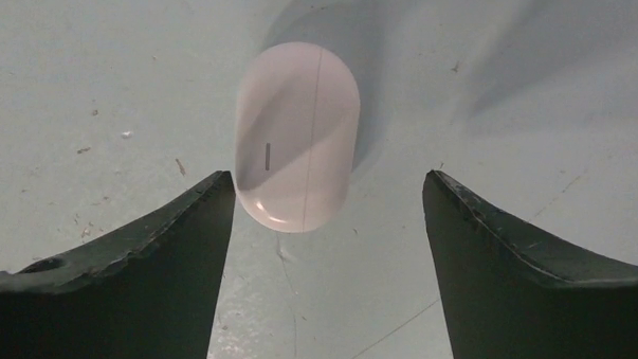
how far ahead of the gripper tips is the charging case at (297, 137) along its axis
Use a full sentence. The gripper's remaining advance to be level with the charging case at (297, 137) is 5 mm.
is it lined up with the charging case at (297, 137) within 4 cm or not yep
